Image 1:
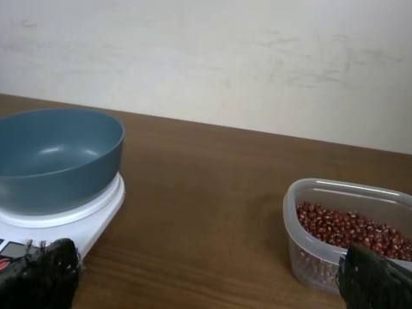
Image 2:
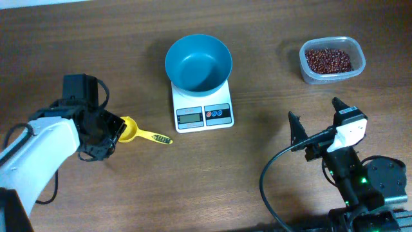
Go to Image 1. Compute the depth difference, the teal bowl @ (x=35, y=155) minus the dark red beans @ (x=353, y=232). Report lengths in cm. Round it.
8 cm.
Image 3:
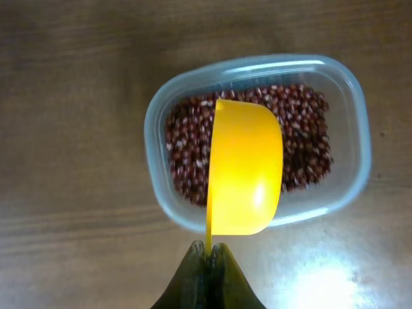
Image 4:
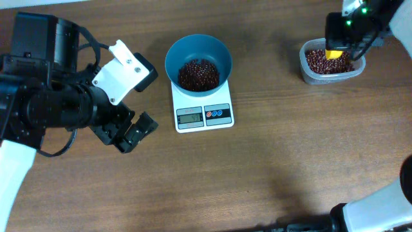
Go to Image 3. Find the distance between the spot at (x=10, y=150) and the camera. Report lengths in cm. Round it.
26 cm.
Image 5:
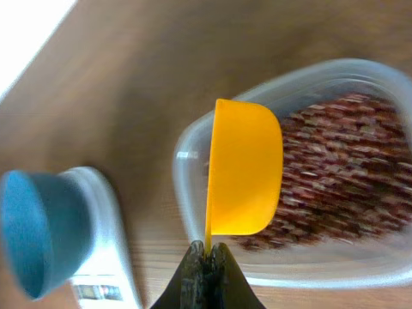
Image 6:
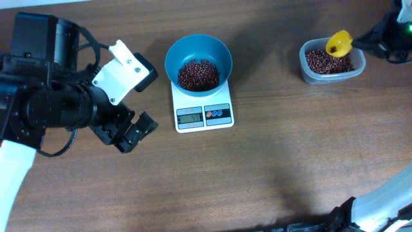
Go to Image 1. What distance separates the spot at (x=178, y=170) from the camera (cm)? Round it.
46 cm.
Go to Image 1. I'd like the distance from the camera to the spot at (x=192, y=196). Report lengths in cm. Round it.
40 cm.
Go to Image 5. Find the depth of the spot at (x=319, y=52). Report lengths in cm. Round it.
21 cm.
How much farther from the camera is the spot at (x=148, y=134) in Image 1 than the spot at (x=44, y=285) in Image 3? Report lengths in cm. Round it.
30 cm.
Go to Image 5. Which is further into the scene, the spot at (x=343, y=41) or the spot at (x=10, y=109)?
The spot at (x=10, y=109).
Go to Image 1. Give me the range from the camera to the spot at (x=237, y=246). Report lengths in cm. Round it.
33 cm.
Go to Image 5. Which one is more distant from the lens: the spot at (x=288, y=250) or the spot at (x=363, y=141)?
The spot at (x=288, y=250).
